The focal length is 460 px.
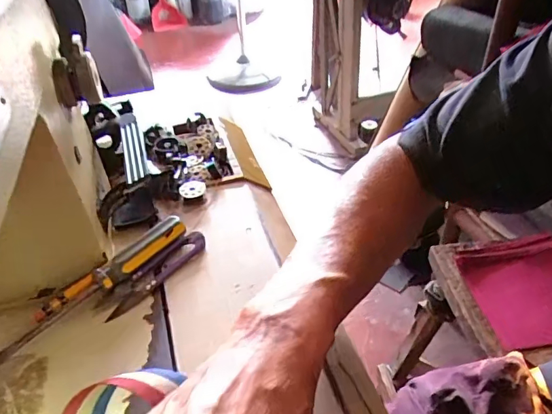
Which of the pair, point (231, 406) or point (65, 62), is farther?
point (65, 62)

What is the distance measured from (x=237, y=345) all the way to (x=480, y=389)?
1.016ft

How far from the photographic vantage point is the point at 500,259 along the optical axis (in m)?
0.776

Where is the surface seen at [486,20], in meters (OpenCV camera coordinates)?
(0.537, -0.475, 1.186)

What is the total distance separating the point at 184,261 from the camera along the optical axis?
38.5cm

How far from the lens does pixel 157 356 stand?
1.050 feet

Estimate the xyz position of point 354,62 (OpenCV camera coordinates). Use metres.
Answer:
(0.311, -0.573, 1.837)

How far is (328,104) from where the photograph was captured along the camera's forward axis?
2.177 metres

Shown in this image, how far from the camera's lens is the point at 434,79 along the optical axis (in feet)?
4.087

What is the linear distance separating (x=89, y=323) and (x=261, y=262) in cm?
13.7

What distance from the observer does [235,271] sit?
37.5cm

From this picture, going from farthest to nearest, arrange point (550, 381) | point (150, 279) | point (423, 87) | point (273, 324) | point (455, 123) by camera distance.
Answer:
point (423, 87), point (550, 381), point (150, 279), point (455, 123), point (273, 324)

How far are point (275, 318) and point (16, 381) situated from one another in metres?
0.189

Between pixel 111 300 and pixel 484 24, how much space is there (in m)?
1.202

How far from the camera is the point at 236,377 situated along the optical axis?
0.713 ft

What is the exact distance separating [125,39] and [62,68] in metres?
1.129

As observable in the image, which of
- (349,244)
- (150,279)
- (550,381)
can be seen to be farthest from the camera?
(550,381)

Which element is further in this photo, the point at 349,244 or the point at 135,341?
the point at 135,341

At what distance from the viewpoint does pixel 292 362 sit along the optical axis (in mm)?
226

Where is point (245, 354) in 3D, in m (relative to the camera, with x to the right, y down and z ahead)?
(-0.015, 0.073, 0.231)

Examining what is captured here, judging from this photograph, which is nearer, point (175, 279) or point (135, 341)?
point (135, 341)

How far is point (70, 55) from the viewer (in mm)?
368

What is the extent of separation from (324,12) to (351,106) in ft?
1.259
